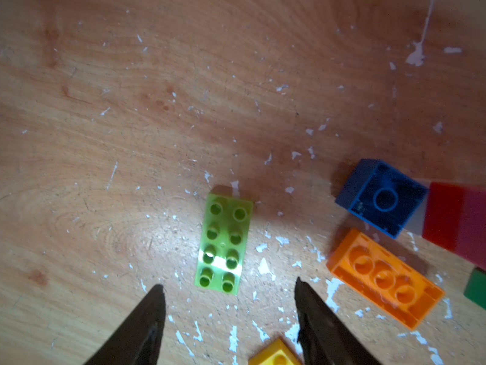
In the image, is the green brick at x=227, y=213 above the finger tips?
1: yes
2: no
1
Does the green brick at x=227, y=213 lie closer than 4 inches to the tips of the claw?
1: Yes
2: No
1
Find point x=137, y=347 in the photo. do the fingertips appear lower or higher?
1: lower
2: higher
2
